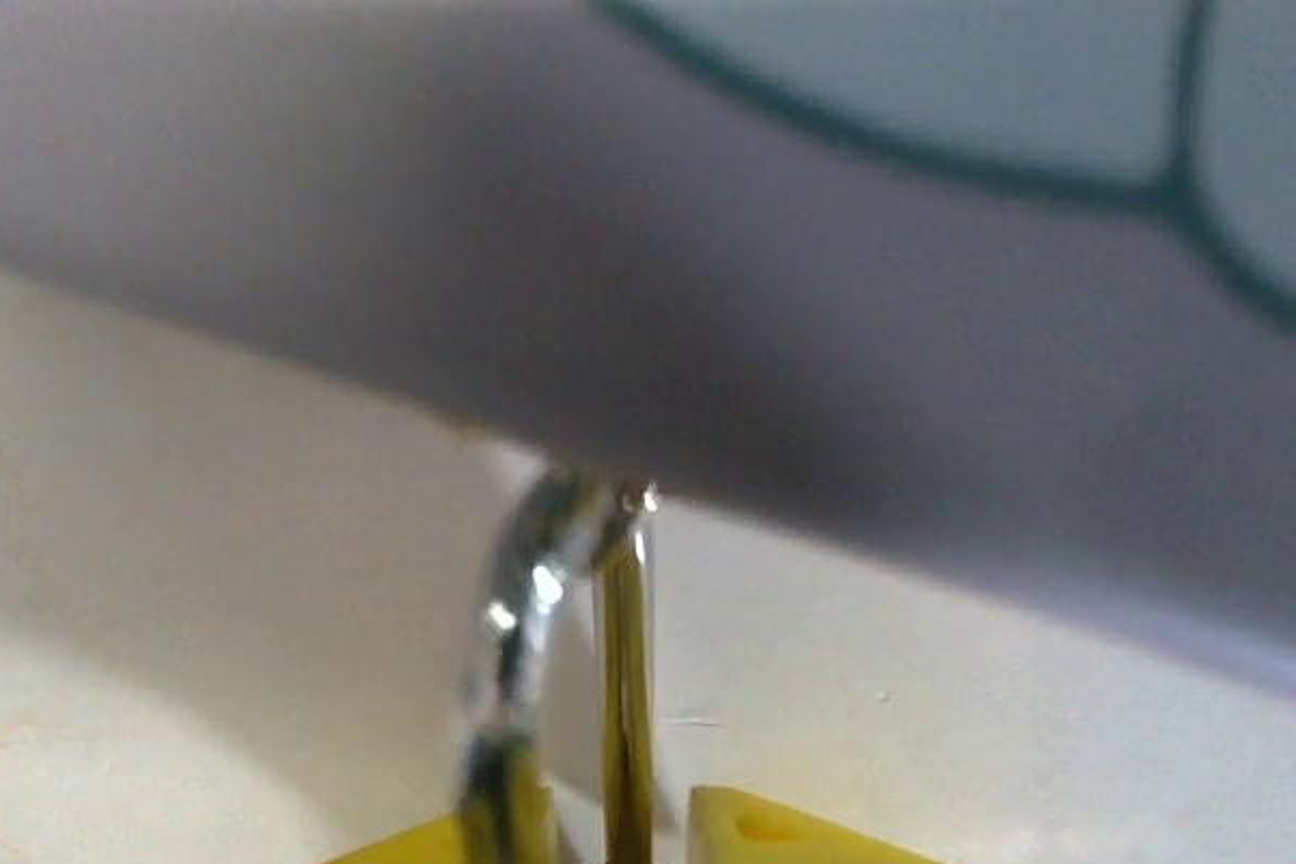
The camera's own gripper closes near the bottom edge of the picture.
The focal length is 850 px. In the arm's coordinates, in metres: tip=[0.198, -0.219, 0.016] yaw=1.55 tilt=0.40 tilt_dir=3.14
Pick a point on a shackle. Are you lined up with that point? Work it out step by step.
Shackle: pixel (503, 649)
Going straight down, the gripper lands at: (621, 831)
Offset right in the picture ≈ -0.012 m
Offset up in the picture ≈ 0.020 m
Picture right, in the arm's axes = (cos(yaw), sin(yaw)) = (cos(1.55), sin(1.55)) = (0.021, 1.000)
Picture up, in the arm's axes = (-sin(yaw), cos(yaw)) = (-1.000, 0.021)
Move = offset right * picture right + offset up * picture up = -0.012 * (0.021, 1.000) + 0.020 * (-1.000, 0.021) = (-0.020, -0.012) m
Goal = tip + move = (0.198, -0.219) + (-0.020, -0.012) = (0.178, -0.231) m
Distance to move = sqrt((-0.020)^2 + (-0.012)^2) = 0.023 m
Lined up (within 0.02 m)? 0.023 >= 0.02, so no
